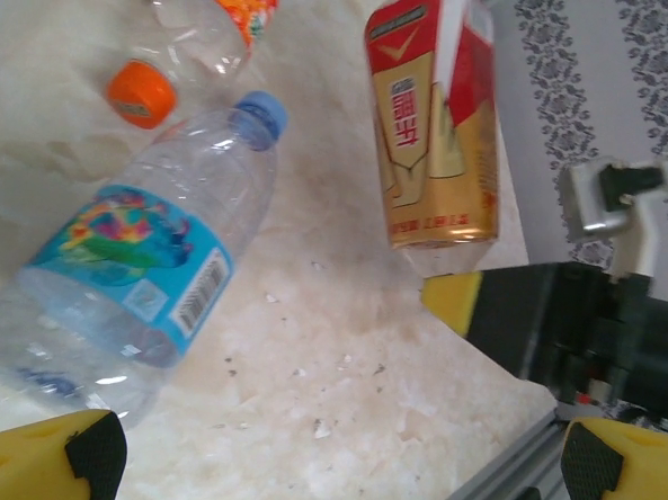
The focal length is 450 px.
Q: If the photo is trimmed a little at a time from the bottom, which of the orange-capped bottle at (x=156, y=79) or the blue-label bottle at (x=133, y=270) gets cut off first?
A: the blue-label bottle
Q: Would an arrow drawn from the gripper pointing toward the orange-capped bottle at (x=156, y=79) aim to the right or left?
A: left
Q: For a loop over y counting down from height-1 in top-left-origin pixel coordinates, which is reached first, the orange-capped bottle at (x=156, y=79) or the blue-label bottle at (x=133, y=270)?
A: the blue-label bottle
